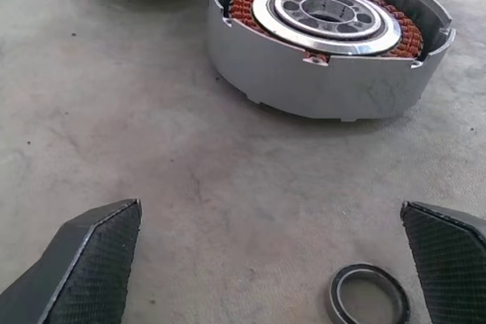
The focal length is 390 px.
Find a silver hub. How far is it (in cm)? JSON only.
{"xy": [307, 11], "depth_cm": 16.5}
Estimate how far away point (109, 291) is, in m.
0.082
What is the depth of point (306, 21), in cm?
15.1
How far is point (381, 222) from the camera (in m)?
0.119
